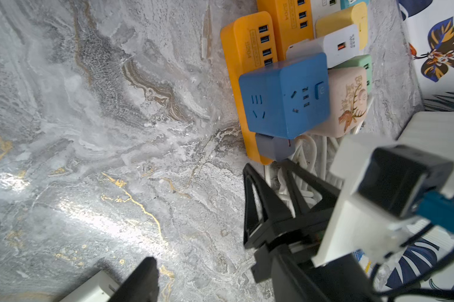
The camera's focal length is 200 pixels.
If the image were rotated 180 degrees, which side of the orange socket strip located at (247, 37) would the white plug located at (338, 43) be on, left or right?
left
Which is horizontally closer to the image's left edge, the white plug or the orange socket strip located at (247, 37)?
the orange socket strip
